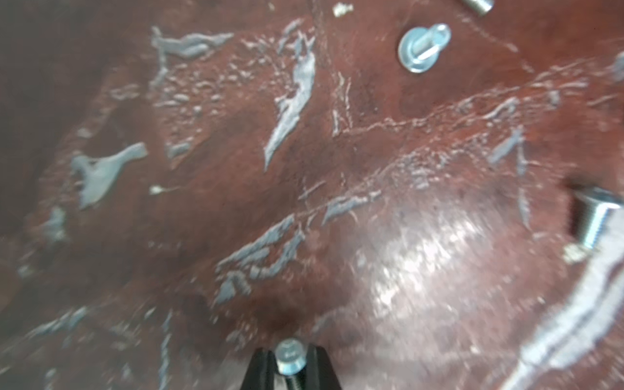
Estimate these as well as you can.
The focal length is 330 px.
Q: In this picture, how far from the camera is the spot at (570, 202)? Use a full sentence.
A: The distance from the camera to the spot at (570, 202) is 10.8 centimetres.
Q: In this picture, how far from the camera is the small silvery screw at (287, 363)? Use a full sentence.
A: The distance from the camera to the small silvery screw at (287, 363) is 10.5 centimetres.
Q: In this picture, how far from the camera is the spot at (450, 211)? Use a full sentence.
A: The distance from the camera to the spot at (450, 211) is 10.6 centimetres.
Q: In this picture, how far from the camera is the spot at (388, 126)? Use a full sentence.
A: The distance from the camera to the spot at (388, 126) is 10.0 centimetres.
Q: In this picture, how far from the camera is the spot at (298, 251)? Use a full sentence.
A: The distance from the camera to the spot at (298, 251) is 10.4 centimetres.
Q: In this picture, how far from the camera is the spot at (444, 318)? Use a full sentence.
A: The distance from the camera to the spot at (444, 318) is 11.1 centimetres.
